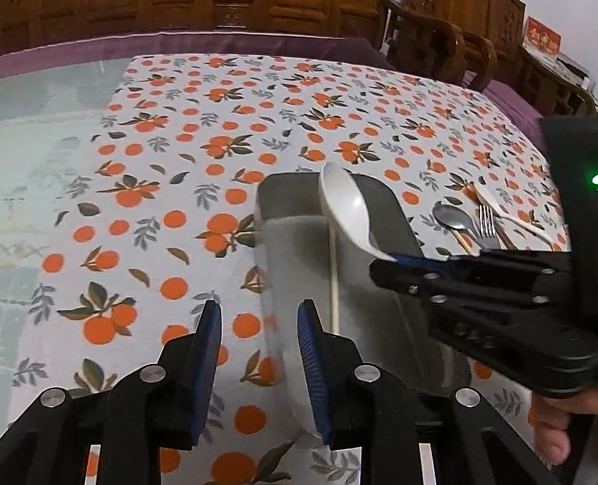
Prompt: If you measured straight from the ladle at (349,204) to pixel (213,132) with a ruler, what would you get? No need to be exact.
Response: roughly 24 cm

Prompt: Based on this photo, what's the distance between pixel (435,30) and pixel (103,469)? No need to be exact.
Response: roughly 109 cm

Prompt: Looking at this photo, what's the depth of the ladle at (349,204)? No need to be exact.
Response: roughly 24 cm

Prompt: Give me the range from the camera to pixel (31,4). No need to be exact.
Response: roughly 75 cm

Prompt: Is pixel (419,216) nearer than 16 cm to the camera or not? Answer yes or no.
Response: no

